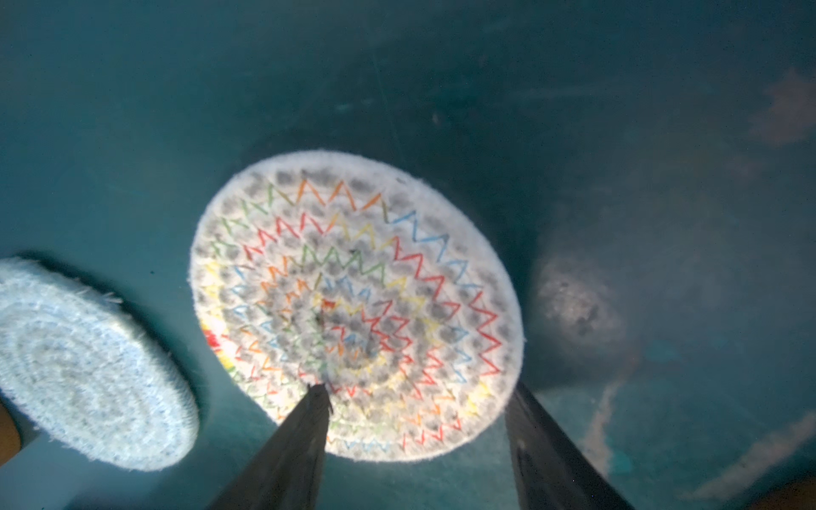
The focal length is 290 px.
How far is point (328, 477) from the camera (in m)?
0.130
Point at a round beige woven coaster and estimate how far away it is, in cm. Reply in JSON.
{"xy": [353, 287], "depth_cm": 7.7}
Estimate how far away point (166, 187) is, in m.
0.087
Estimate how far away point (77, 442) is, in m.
0.148
